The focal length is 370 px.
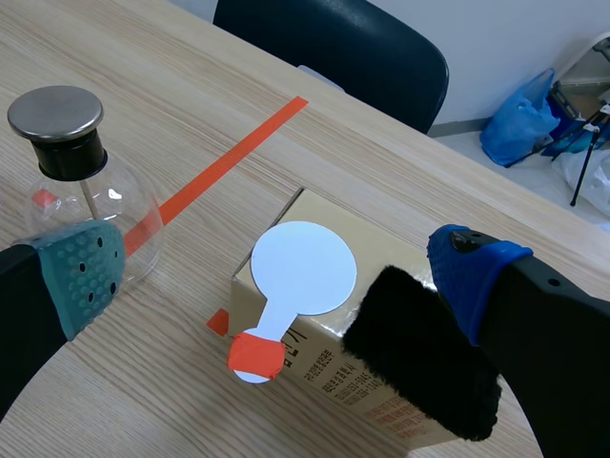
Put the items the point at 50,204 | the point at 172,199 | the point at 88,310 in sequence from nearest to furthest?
the point at 88,310
the point at 50,204
the point at 172,199

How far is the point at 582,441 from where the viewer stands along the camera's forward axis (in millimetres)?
62

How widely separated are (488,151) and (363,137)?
1.609 m

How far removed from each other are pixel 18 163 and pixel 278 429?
14.77 inches

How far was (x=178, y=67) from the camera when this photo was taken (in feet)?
1.754

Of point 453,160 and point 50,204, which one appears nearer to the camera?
point 50,204

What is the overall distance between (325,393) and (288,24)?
0.560 metres

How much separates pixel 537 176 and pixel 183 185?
6.325 ft

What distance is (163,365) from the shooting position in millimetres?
299

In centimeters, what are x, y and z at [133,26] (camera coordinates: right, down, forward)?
(-27.7, -31.4, 57.7)

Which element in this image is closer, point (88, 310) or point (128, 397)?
point (88, 310)

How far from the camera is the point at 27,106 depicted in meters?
0.224

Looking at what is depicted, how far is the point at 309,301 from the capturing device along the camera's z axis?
0.792ft

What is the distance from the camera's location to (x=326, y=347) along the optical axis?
0.239 m

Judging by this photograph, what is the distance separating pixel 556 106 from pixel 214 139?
1840 mm

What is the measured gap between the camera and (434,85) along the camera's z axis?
559 mm

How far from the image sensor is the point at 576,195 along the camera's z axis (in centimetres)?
168.1

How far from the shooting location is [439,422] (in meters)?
0.218

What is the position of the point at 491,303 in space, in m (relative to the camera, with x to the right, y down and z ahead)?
(0.042, 0.018, 0.085)

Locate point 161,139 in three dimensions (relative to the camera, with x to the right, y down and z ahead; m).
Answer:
(-0.179, -0.104, 0.445)

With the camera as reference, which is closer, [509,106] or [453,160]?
[453,160]

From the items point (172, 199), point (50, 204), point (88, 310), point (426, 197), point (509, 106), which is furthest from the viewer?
point (509, 106)

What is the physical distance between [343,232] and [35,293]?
210mm
